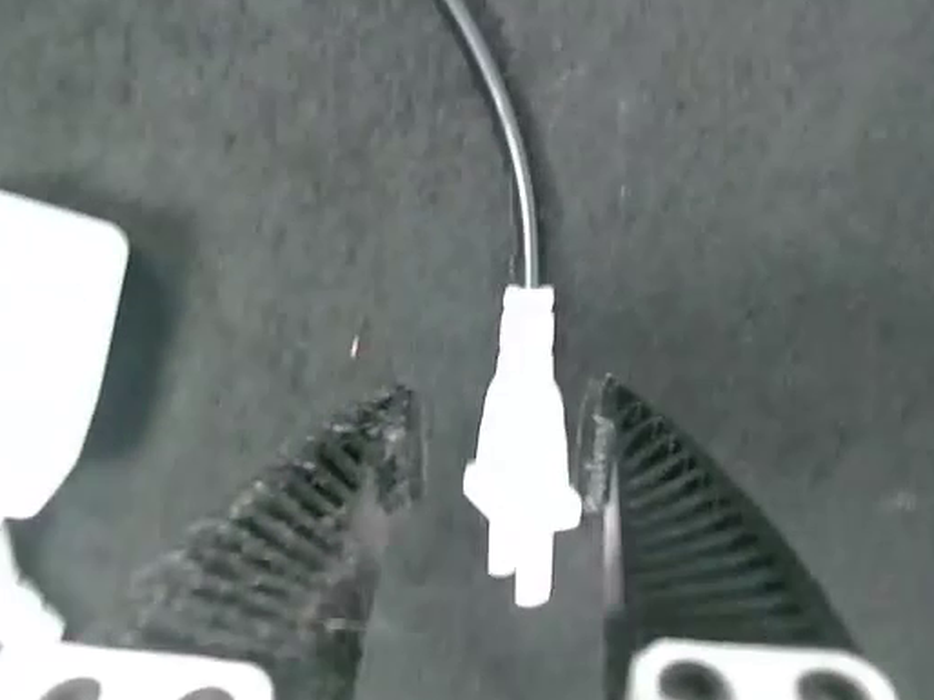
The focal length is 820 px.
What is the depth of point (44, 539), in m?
0.16
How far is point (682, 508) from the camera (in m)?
0.10
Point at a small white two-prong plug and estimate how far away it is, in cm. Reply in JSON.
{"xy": [526, 442], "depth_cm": 13.6}
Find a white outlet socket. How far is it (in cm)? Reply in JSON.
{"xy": [0, 350], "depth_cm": 12.6}
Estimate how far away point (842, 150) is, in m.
0.13
